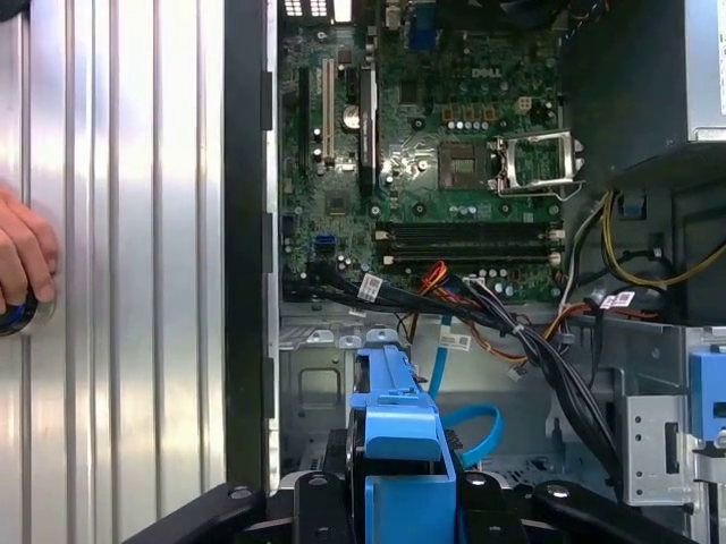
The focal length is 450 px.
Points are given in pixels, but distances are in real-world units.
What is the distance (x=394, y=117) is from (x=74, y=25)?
0.31 metres

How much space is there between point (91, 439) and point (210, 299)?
6.54 inches

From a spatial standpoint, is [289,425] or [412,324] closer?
[412,324]

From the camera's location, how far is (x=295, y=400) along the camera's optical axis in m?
0.40

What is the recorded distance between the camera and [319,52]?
395mm

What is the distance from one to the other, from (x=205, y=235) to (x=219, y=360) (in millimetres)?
115

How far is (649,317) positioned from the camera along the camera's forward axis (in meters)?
0.35

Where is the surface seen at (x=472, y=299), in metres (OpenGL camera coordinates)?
(0.085, -0.017, -0.341)

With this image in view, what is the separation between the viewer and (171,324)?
1.331 feet

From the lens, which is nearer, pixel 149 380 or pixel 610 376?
pixel 610 376

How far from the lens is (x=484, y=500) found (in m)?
0.10

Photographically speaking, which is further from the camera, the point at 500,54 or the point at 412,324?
the point at 500,54

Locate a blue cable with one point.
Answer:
[495,430]

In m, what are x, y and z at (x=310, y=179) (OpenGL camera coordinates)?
(-0.043, 0.085, -0.391)

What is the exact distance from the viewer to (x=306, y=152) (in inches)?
15.12

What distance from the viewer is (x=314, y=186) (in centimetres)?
39.1

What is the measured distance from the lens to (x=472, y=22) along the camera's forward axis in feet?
1.19

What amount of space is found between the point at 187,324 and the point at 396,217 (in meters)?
0.21
